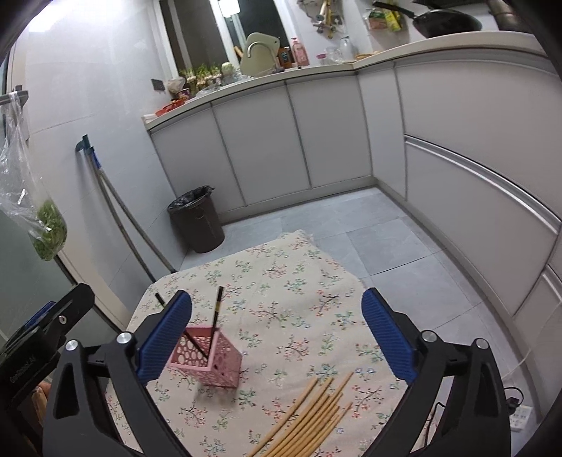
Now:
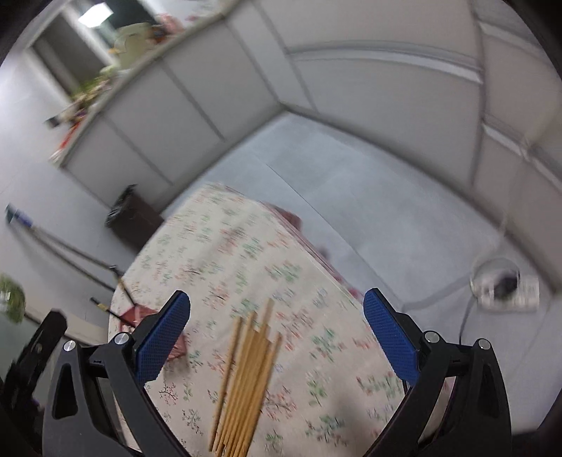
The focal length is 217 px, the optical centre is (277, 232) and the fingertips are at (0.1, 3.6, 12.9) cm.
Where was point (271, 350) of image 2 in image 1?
[338, 415]
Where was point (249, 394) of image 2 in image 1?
[299, 447]
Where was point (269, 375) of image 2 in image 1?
[327, 435]
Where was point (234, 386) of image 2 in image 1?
[285, 436]
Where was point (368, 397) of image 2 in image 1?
out of view
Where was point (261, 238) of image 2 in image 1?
[354, 313]
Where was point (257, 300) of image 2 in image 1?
[338, 368]
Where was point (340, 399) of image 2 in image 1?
out of view
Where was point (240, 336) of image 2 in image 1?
[309, 394]
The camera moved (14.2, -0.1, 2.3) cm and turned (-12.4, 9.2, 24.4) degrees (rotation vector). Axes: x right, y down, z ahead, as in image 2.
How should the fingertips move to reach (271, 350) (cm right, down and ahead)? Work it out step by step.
In image 1: (338, 415)
Lens distortion: too large to triangulate
Depth by eye ≈ 25.4 cm
Right of the camera ≈ -0.7 cm
Down from the camera ≈ 15.5 cm
From the fingertips = (right, down, depth) - fingertips = (-0.7, 15.5, 25.4) - (0.1, 3.6, 12.9) = (-0.8, 11.9, 12.5) cm
Would the fingertips close on that exact spot? no
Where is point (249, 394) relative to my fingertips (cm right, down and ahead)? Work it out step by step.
In image 1: (299, 447)
Lens distortion: too large to triangulate
Depth by eye ≈ 22.5 cm
Right of the camera ≈ -3.7 cm
Down from the camera ≈ 21.4 cm
From the fingertips = (right, down, depth) - fingertips = (-3.7, 21.4, 22.5) - (0.1, 3.6, 12.9) = (-3.8, 17.8, 9.6) cm
Would the fingertips close on that exact spot? no
